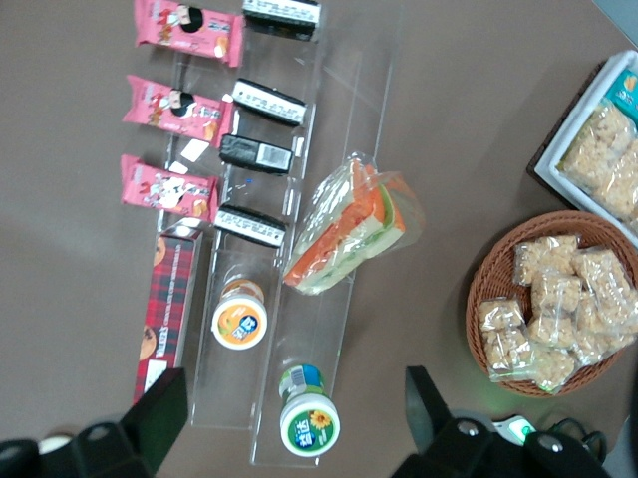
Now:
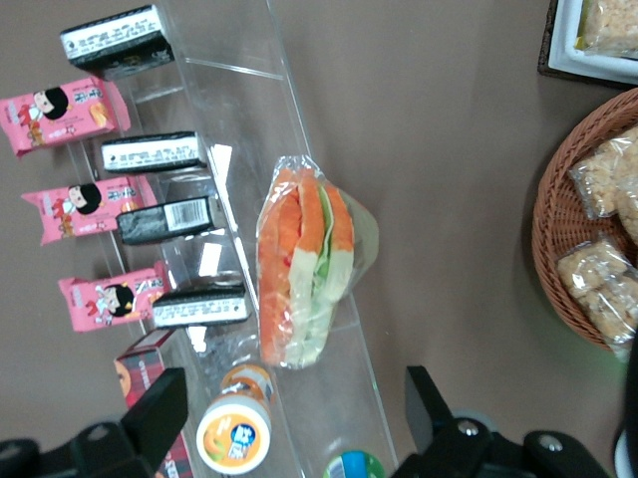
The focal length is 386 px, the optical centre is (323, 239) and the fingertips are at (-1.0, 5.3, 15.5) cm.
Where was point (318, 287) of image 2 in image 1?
[365, 244]
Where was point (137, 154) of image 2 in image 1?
[259, 99]
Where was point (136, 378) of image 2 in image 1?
[169, 256]
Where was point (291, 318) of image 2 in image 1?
[329, 257]
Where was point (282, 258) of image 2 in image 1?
[357, 217]
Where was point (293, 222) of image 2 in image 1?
[370, 200]
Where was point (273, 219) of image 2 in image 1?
[364, 192]
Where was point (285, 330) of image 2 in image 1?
[318, 264]
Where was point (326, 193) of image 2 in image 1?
[386, 191]
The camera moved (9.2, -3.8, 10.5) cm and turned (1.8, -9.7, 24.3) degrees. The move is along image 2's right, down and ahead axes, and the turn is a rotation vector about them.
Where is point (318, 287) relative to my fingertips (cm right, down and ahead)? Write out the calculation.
Match in image 1: (365, 244)
Lens distortion: small
Corrected for the turn = (365, 244) rotated by (-1.8, 9.7, -24.3) degrees = (432, 224)
Parallax in x = 432 − 318 = 114 px
Pixels from centre = 432 − 323 = 109 px
Depth = (focal length × move right − pixels from centre × move ahead) ÷ parallax = (386 × 9.2 − 109 × 10.5) ÷ 114 = (3551.2 − 1144.5) ÷ 114 = 2406.7 ÷ 114 = 21.1 cm
Right of the camera = (x − centre x) × depth ÷ focal length = (318 − 323) × 21.1 ÷ 386 = -0.3 cm
Down from the camera = (y − centre y) × depth ÷ focal length = (287 − 239) × 21.1 ÷ 386 = 2.6 cm
Offset = (right, down, depth) − fingertips = (-0.3, 2.6, 21.1) − (-1.0, 5.3, 15.5) = (0.7, -2.7, 5.6) cm
Between the fingers? no
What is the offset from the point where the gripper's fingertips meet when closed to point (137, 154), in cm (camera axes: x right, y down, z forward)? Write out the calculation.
Match in image 1: (259, 99)
Lens distortion: small
Corrected for the turn = (259, 99) rotated by (-1.8, 9.7, -24.3) degrees = (276, 139)
Parallax in x = 276 − 137 = 139 px
Pixels from centre = 276 − 323 = -47 px
Depth = (focal length × move right − pixels from centre × move ahead) ÷ parallax = (386 × 9.2 − (-47) × 10.5) ÷ 139 = (3551.2 − (-493.5)) ÷ 139 = 4044.7 ÷ 139 = 29.1 cm
Right of the camera ≈ -14.2 cm
Down from the camera ≈ -6.5 cm
Offset = (right, down, depth) − fingertips = (-14.2, -6.5, 29.1) − (-1.0, 5.3, 15.5) = (-13.2, -11.8, 13.6) cm
Between the fingers? no
